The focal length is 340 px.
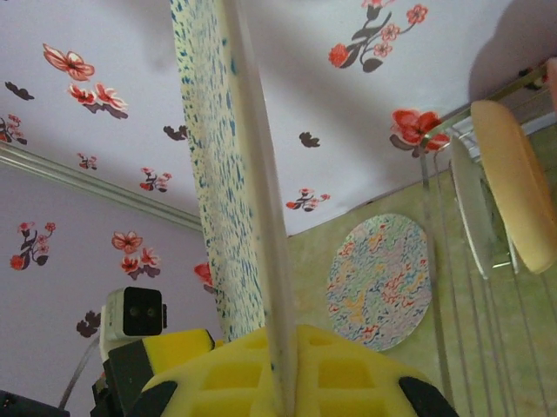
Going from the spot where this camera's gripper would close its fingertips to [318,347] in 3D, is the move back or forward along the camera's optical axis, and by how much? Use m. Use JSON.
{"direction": "back", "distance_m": 0.017}

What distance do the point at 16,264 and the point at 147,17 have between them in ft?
1.916

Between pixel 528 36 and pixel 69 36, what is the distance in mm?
577

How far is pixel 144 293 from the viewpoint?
30.0 cm

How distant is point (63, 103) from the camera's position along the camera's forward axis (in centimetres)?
58.6

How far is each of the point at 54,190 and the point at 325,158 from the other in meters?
0.622

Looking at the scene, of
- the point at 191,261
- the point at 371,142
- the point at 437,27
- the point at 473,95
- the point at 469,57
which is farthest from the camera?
the point at 191,261

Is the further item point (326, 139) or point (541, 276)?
point (326, 139)

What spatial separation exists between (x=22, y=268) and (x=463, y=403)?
825mm

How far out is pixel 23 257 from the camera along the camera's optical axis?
27.63 inches

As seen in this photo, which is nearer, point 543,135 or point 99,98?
point 543,135

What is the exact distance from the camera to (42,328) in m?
0.684

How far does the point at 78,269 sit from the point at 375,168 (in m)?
0.673

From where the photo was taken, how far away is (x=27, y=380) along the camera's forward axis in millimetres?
648

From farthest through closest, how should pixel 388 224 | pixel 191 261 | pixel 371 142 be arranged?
1. pixel 191 261
2. pixel 388 224
3. pixel 371 142

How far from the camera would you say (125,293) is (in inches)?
11.24

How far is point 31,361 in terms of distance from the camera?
0.660m

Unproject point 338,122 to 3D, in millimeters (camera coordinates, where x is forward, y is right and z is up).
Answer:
(531, 91, 137)

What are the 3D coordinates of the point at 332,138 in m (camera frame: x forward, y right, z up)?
(0.568, 0.086, 0.118)

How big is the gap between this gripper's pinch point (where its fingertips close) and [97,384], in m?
0.220

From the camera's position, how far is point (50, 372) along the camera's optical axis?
67.1 centimetres

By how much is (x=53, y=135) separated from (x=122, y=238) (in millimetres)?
275

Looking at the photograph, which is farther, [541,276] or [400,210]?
[400,210]

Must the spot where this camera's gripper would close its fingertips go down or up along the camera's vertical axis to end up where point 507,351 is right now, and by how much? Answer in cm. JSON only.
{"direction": "down", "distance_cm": 13.9}

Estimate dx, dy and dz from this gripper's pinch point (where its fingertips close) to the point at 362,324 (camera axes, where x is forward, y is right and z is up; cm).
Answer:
(50.6, 14.3, -16.8)

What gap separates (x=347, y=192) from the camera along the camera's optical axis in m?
0.705

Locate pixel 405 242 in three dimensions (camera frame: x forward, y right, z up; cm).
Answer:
(58.7, 21.5, -5.9)
